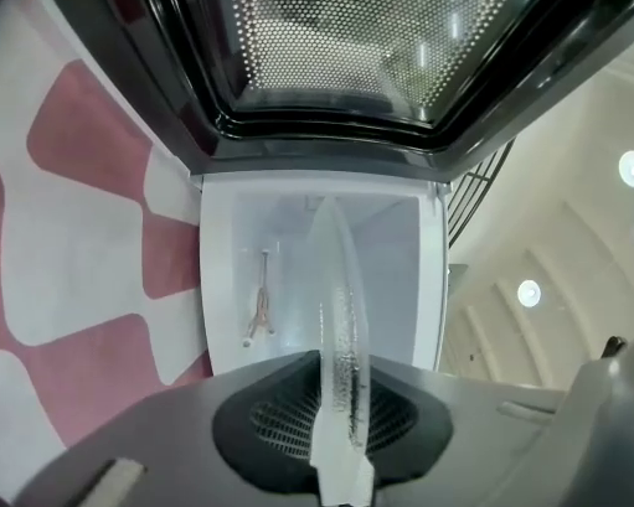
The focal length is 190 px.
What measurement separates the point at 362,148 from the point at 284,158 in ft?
0.183

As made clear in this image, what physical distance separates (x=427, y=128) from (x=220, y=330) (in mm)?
234

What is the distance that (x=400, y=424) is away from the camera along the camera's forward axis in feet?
0.178

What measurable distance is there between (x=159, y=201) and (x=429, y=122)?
0.189 metres

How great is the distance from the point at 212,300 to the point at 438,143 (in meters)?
0.220

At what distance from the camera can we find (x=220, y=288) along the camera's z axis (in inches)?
6.07

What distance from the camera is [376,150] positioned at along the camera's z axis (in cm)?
11.9

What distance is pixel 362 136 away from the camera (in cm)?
11.3

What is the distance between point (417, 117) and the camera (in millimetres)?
102

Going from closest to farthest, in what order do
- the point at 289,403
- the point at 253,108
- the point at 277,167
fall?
the point at 289,403
the point at 253,108
the point at 277,167

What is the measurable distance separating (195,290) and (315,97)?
17.0 cm

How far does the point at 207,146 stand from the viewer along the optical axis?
11.0 centimetres

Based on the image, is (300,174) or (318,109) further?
(300,174)

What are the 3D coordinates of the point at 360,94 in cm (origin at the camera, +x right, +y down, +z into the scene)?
(2.5, -9.8, 9.4)

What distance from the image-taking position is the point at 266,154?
0.124 meters

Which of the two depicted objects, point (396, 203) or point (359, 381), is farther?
point (396, 203)

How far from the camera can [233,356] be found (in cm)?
15.5

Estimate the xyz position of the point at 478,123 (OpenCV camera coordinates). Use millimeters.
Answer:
(92, -78, 75)

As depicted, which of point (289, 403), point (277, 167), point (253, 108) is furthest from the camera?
point (277, 167)

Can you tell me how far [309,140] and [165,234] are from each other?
0.115 meters

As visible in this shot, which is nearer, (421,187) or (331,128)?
(331,128)

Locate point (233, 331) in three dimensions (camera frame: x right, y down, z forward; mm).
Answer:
(-76, 70, 155)

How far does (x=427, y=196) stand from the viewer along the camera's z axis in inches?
6.41
